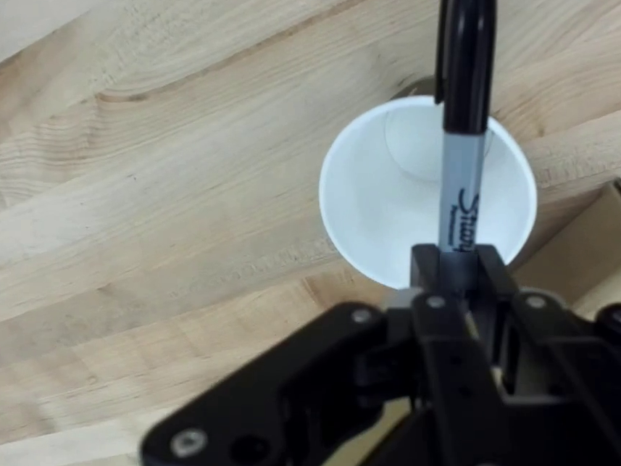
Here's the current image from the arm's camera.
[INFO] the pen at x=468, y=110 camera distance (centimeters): 14.2
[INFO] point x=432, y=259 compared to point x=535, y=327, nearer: point x=535, y=327
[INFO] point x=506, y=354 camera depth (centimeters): 13.3
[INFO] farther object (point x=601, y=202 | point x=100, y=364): point x=100, y=364
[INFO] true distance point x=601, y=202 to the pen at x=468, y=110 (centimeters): 19.2
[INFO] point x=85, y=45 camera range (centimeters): 34.6
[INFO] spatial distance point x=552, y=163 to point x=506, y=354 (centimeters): 20.5
